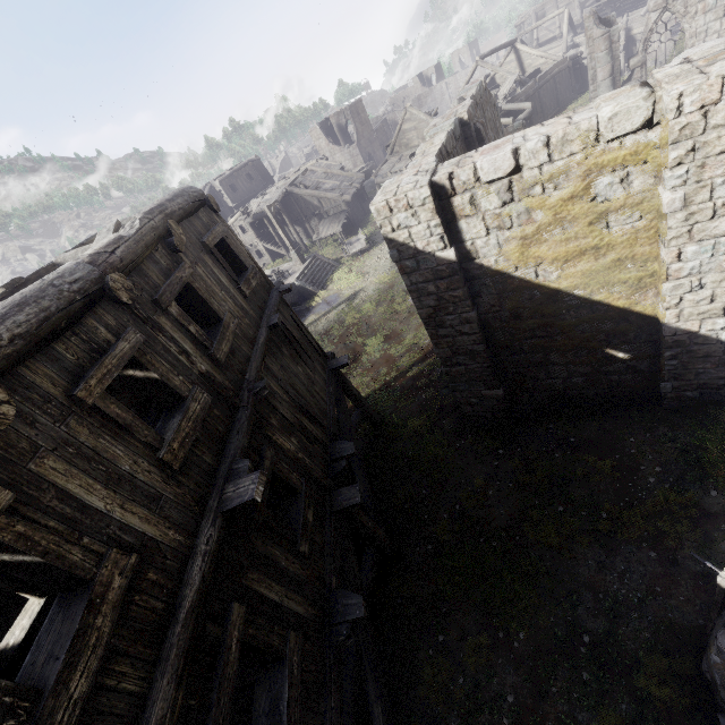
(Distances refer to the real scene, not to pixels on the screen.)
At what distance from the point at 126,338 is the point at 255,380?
2409mm

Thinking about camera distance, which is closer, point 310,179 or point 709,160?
point 709,160

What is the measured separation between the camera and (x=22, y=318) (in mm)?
3504

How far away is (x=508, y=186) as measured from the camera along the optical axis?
6.52 metres

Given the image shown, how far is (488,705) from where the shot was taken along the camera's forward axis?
6152mm

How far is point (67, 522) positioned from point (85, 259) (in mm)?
3213

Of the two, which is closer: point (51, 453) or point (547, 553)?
point (51, 453)

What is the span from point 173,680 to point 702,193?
8.89 metres

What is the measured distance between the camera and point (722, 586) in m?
4.19

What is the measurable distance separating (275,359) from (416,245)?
12.7 ft

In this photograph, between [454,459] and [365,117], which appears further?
[365,117]

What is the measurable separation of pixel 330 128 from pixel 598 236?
56.1m

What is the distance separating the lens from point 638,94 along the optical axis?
5148 mm

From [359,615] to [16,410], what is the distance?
512cm

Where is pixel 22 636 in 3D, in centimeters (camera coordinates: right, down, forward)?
(-394, 316, 419)

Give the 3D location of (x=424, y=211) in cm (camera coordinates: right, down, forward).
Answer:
(120, -294, 706)

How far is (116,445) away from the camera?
3.87 m

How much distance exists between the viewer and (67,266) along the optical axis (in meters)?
4.39

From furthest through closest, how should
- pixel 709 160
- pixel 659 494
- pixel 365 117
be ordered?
pixel 365 117 → pixel 659 494 → pixel 709 160

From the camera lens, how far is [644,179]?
18.9ft

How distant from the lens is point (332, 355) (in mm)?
11680

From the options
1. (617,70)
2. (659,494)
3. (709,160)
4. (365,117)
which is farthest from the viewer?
(365,117)

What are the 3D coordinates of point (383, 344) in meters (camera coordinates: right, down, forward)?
(1.09, -0.92, 18.89)
